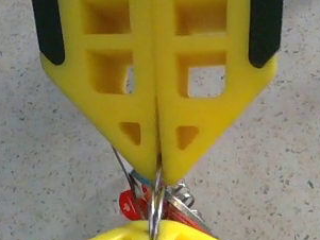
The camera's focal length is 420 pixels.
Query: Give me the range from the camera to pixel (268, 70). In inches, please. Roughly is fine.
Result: 3 in
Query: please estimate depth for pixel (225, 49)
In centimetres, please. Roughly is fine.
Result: 8 cm
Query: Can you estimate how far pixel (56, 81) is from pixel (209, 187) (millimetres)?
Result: 216 mm
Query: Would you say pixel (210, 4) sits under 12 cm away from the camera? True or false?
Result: True
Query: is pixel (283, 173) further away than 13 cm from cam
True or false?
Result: True
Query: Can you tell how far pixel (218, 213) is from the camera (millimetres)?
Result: 283 mm
